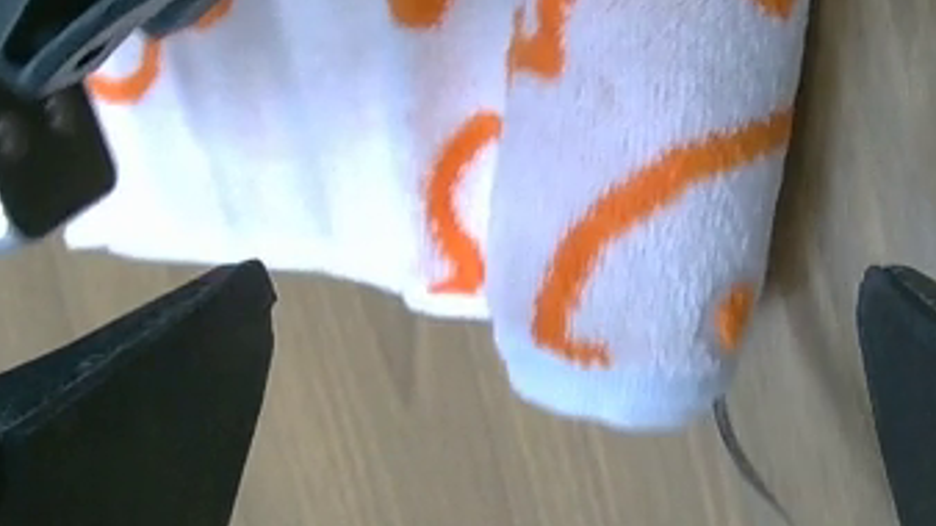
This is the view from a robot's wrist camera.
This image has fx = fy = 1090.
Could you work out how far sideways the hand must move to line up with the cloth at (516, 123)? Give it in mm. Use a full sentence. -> Compared with the fingertips, the cloth at (516, 123) sits off to the side by 10 mm left.
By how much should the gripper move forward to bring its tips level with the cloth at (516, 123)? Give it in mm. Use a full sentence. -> The forward distance from the fingertips along the gripper's pointing direction to the cloth at (516, 123) is 48 mm.
